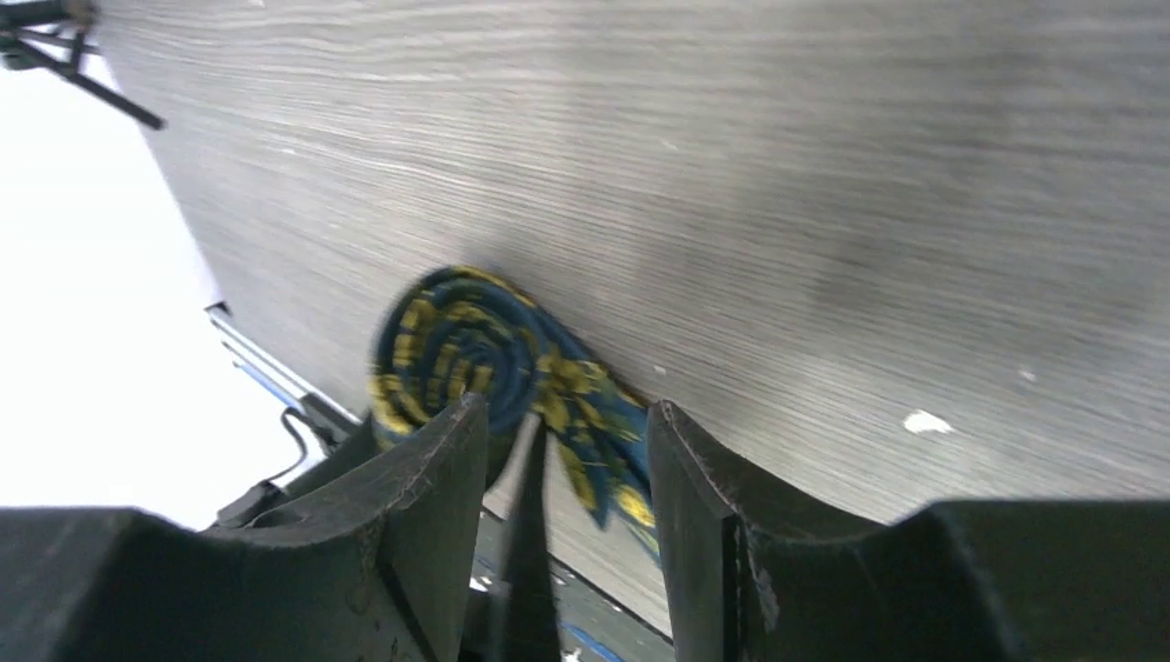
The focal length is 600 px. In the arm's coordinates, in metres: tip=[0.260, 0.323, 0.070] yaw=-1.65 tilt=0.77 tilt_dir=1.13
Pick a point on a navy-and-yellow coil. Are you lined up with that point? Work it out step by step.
Navy-and-yellow coil: pixel (473, 338)
Where the gripper would land, going straight down: (691, 316)
Error right in the image ≈ -0.079 m
Error up in the image ≈ -0.032 m
Image right, in the arm's axes = (cos(yaw), sin(yaw)) = (cos(-1.65), sin(-1.65)) = (-0.079, -0.997)
Image up, in the arm's axes = (-sin(yaw), cos(yaw)) = (0.997, -0.079)
Move = error right · image right + error up · image up = -0.079 · (-0.079, -0.997) + (-0.032) · (0.997, -0.079) = (-0.026, 0.081) m
New position = tip + move = (0.260, 0.323) + (-0.026, 0.081) = (0.234, 0.404) m
Length of the move = √((-0.026)² + 0.081²) = 0.085 m
Lined up (within 0.02 m)? 0.085 ≥ 0.02, so no
